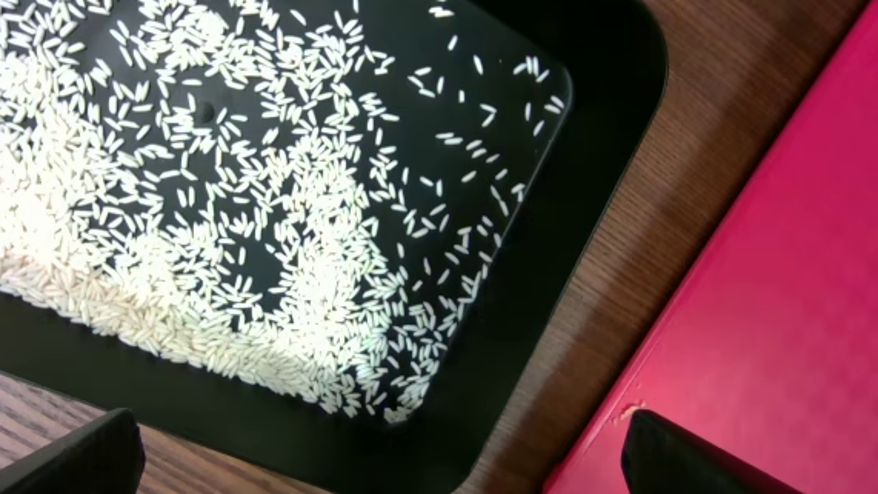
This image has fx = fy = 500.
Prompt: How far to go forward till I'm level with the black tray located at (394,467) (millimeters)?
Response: 63 millimeters more.

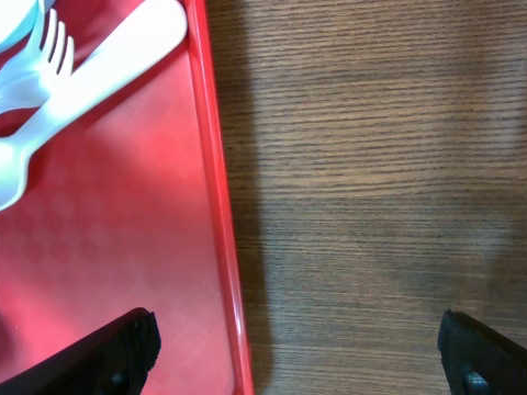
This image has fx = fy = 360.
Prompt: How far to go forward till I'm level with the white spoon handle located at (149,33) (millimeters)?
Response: 91 millimeters more.

